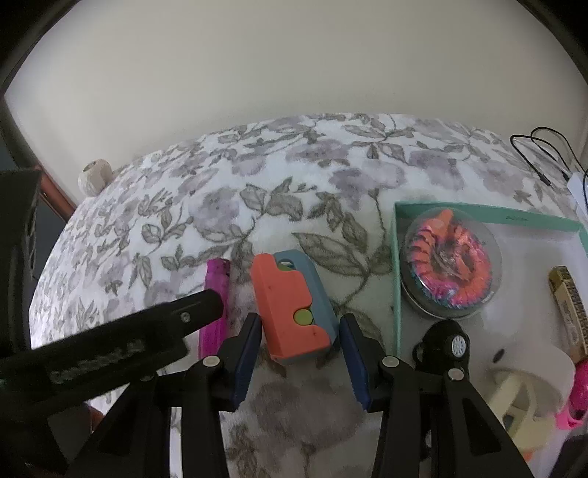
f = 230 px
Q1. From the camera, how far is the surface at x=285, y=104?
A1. about 318 mm

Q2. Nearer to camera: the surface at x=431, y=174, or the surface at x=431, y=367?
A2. the surface at x=431, y=367

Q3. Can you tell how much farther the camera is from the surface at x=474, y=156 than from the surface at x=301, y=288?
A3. about 58 mm

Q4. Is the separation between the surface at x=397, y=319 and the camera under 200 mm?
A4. yes

